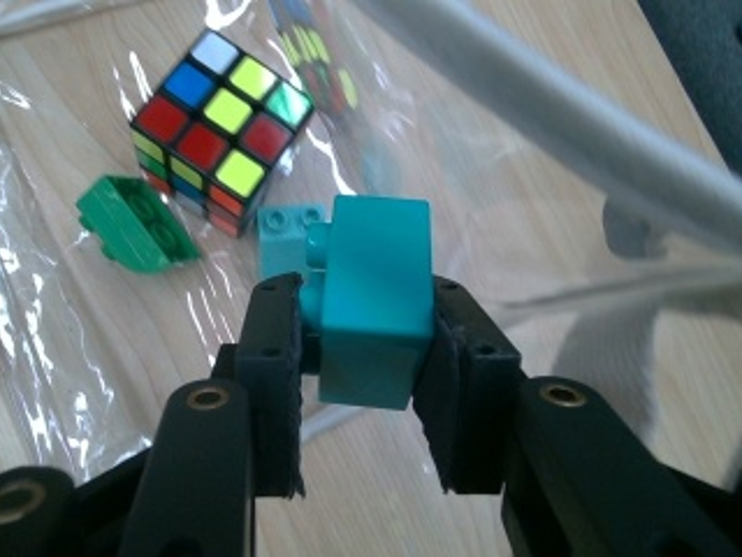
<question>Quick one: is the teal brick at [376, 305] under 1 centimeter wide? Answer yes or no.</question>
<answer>No</answer>
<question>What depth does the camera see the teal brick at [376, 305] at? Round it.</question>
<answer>I'd say 9 centimeters.</answer>
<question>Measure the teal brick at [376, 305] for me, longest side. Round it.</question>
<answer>My estimate is 5 centimeters.</answer>
